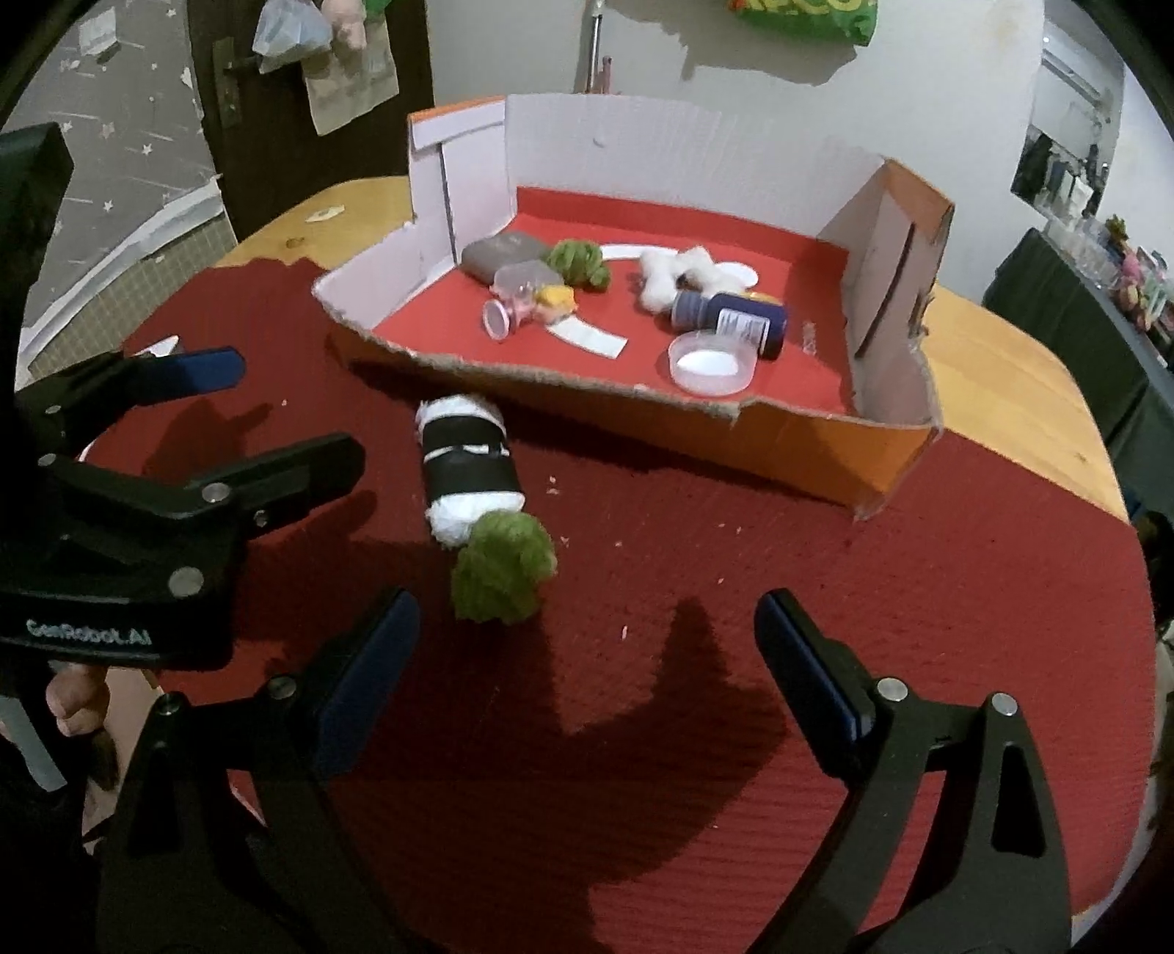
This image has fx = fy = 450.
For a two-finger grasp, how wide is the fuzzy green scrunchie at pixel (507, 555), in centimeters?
3.1 centimeters
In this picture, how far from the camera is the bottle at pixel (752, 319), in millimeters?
204 millimeters
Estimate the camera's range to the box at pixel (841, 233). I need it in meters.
0.245 meters
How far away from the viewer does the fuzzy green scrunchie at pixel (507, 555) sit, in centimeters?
13.1 centimeters
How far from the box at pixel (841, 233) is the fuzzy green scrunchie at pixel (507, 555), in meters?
0.298 meters
